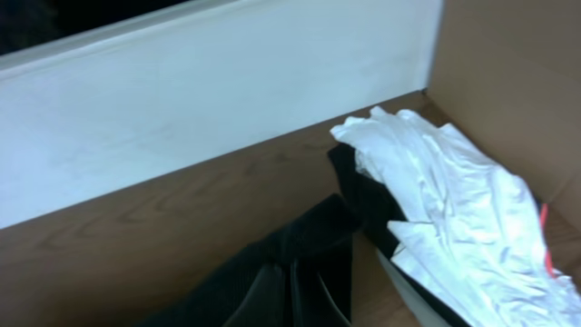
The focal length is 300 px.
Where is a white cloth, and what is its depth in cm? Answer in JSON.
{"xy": [470, 253], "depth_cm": 49.0}
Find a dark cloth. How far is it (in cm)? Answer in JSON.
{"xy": [281, 285], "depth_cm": 6.9}
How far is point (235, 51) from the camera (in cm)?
63.0
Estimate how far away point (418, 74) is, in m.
0.81
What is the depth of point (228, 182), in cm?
75.2
